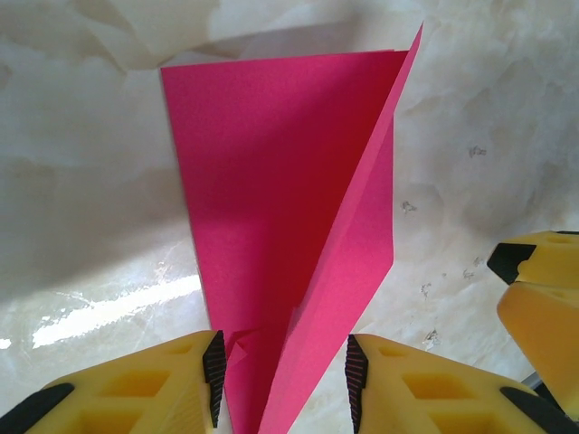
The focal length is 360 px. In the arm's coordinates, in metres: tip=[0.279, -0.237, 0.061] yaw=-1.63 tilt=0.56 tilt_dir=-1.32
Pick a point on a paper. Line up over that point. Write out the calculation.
Paper: at (284, 140)
Where the gripper would land: (221, 280)
Error right in the picture ≈ 0.025 m
Error up in the picture ≈ 0.051 m
Picture right, in the arm's axes = (cos(yaw), sin(yaw)) = (cos(-1.63), sin(-1.63)) = (-0.059, -0.998)
Picture up, in the arm's axes = (-sin(yaw), cos(yaw)) = (0.998, -0.059)
Move = error right × picture right + error up × picture up = 0.025 × (-0.059, -0.998) + 0.051 × (0.998, -0.059) = (0.049, -0.028) m
New position = tip + move = (0.279, -0.237) + (0.049, -0.028) = (0.328, -0.265) m
Length of the move = √(0.049² + (-0.028)²) = 0.056 m
Lined up before the move (within 0.02 m)? 0.056 ≥ 0.02, so no
